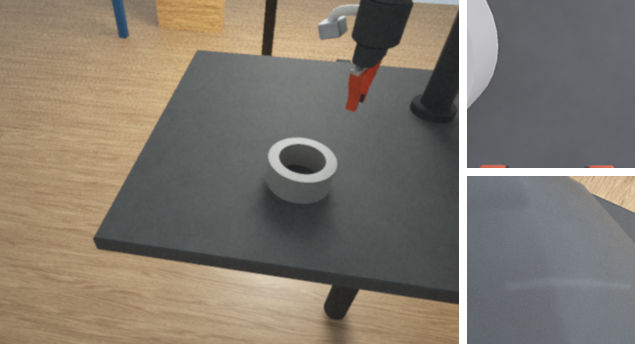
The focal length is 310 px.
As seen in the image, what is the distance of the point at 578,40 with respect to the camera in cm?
20.2

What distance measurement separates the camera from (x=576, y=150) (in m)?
0.226

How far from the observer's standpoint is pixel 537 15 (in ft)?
0.657

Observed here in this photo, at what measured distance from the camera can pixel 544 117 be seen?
220 millimetres

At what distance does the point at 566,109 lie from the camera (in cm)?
21.7

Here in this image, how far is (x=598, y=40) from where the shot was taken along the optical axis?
0.660 ft

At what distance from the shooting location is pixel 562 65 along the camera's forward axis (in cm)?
20.8
